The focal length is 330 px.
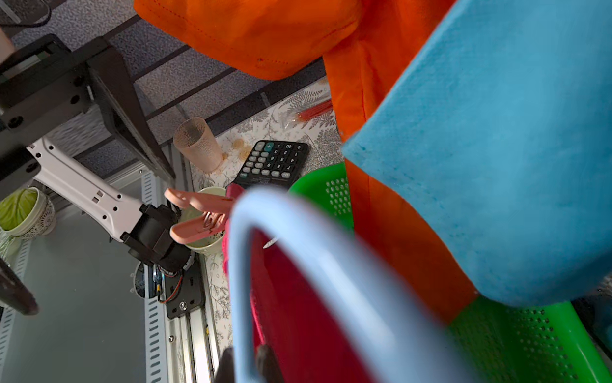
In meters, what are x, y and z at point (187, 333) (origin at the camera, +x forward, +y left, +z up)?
(0.520, 0.194, -0.214)

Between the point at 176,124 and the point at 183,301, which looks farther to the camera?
the point at 176,124

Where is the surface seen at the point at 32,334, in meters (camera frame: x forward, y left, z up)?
(0.591, 0.557, -0.273)

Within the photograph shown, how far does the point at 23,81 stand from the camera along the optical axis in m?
0.145

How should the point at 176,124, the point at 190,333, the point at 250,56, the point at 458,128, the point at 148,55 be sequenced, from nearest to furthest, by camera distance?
the point at 458,128
the point at 250,56
the point at 190,333
the point at 148,55
the point at 176,124

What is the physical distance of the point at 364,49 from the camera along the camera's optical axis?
0.845 feet

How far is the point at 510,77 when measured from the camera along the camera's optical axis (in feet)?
0.310

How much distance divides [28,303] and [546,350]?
0.435m

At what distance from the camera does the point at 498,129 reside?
104 mm

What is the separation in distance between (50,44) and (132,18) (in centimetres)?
48.5

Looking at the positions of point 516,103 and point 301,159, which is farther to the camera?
point 301,159

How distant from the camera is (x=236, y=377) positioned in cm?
7.8

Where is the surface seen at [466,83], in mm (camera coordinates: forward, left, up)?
(100, -43, 28)

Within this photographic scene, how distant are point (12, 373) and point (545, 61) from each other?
857mm

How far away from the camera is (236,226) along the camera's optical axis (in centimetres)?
6.2

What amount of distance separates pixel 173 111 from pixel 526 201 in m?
0.732

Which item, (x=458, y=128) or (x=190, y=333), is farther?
(x=190, y=333)

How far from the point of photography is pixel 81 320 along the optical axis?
579 mm

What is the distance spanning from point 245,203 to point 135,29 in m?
0.662

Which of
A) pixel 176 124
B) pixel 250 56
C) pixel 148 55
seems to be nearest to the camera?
pixel 250 56

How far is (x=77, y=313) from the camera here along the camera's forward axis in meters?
0.589

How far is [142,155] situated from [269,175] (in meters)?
0.403

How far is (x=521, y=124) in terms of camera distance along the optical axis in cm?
10.0
